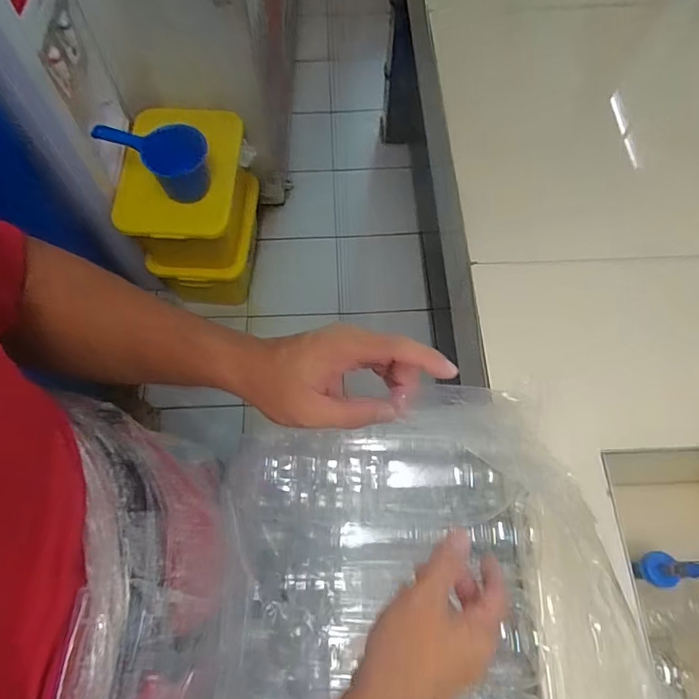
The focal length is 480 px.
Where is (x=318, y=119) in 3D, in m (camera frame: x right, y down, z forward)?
(-0.130, -0.971, 2.029)

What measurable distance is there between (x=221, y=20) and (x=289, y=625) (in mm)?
1265

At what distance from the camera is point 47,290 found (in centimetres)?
37.9

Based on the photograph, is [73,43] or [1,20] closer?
[1,20]

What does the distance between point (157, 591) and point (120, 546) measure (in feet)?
0.138

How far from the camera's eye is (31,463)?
24.8cm

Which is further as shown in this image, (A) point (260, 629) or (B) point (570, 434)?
(B) point (570, 434)

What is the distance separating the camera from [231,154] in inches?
50.83

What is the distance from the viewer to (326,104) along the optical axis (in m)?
2.001

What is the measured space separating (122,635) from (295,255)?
1568mm

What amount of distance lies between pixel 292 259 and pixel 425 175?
1.943 feet

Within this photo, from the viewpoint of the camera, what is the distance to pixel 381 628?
0.324 meters

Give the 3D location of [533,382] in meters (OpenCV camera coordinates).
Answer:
(0.332, 0.060, 0.867)

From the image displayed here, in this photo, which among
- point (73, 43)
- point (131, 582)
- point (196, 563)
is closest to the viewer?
point (131, 582)

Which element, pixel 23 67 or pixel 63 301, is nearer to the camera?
pixel 63 301

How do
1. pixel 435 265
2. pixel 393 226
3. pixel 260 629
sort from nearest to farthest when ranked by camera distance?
pixel 260 629, pixel 435 265, pixel 393 226

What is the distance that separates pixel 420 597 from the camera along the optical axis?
0.329 metres

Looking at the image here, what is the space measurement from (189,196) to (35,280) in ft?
2.985

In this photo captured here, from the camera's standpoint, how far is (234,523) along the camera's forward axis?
447 millimetres

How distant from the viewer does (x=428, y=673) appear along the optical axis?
1.003 feet

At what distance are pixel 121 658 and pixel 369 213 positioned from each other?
1882mm

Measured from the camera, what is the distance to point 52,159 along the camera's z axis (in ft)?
3.497

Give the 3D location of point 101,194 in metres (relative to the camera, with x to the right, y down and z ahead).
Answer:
(-0.607, -0.380, 1.179)
